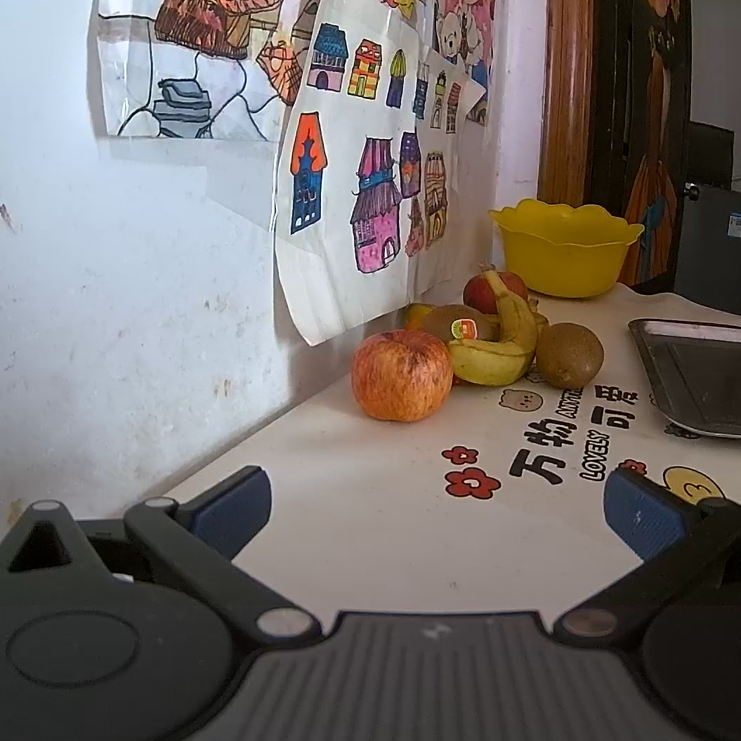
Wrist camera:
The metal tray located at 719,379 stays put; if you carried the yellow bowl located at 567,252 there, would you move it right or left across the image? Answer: right
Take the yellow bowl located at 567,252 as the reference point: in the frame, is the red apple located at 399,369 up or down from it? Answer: down
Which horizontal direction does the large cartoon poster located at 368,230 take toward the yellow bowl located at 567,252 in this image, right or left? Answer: right
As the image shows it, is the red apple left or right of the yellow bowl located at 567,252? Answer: left
